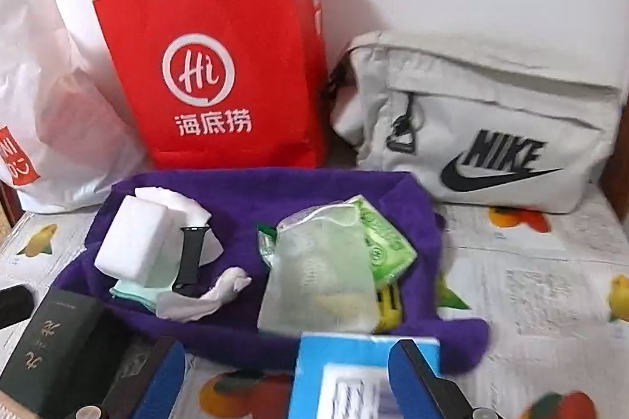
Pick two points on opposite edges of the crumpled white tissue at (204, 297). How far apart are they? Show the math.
Physical size ≈ 8.3 cm
Opposite edges: (157, 315), (250, 280)
Size in pixels = √((250 - 157)² + (315 - 280)²) = 99 px
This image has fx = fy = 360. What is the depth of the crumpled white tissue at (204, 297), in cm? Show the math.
Distance = focal length × physical size / size in pixels = 360 × 8.3 / 99 = 30.2 cm
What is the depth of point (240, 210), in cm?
39.9
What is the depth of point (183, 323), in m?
0.267
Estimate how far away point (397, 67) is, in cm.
31.0
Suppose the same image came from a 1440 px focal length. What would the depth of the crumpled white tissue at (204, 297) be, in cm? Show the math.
Distance = focal length × physical size / size in pixels = 1440 × 8.3 / 99 = 120.7 cm
